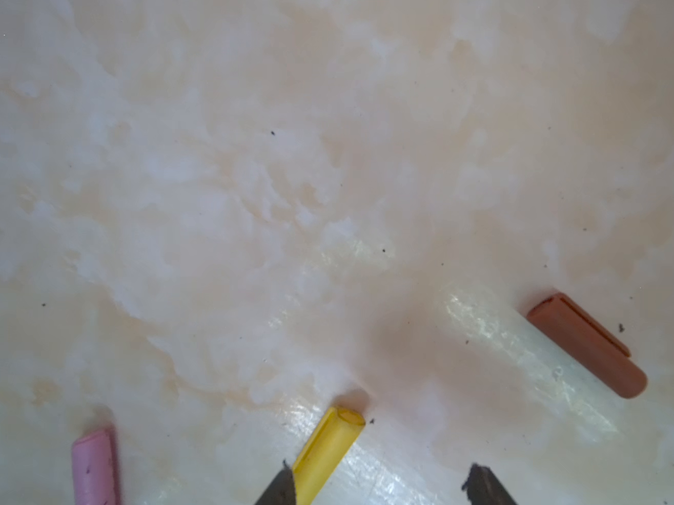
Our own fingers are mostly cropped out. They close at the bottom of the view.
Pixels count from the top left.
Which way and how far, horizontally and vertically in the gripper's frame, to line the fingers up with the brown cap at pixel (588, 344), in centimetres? The sideways and vertical offset from the gripper's axis to the brown cap at pixel (588, 344) is 7.1 centimetres right and 2.0 centimetres up.
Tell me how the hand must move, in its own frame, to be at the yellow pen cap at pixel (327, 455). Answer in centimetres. The gripper should go 1.9 centimetres left, 2.2 centimetres down and 2.7 centimetres forward.
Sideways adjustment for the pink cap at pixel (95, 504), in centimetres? Close to 11.6 centimetres left.
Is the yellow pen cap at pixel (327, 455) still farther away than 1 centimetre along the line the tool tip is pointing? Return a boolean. true
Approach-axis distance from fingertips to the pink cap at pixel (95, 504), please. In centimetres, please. Roughly 2.8 centimetres.
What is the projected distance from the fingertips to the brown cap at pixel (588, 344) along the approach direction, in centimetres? Around 3.3 centimetres to go.
